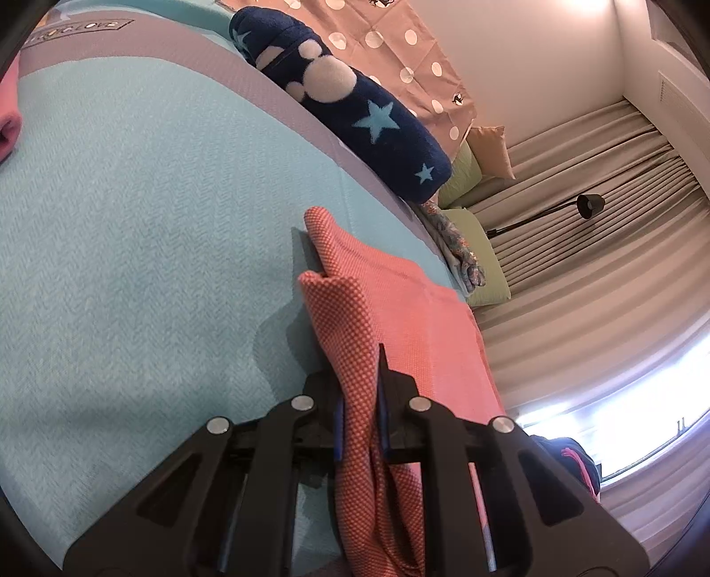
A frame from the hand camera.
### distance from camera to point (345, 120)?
302 millimeters

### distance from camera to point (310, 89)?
271 millimeters

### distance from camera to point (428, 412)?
73 millimeters

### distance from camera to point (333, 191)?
209 millimeters

